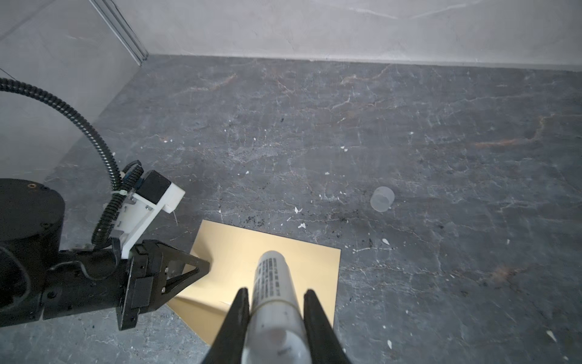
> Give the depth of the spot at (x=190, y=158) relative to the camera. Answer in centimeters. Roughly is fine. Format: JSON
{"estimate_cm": 41}
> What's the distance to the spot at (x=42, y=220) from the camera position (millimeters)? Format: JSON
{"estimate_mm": 144}
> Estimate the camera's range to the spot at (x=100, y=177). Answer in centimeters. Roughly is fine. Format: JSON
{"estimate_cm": 43}
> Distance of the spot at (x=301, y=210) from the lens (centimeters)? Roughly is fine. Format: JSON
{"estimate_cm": 31}
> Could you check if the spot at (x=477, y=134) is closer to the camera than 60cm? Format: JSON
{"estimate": true}
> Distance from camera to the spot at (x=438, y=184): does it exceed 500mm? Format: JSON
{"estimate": false}
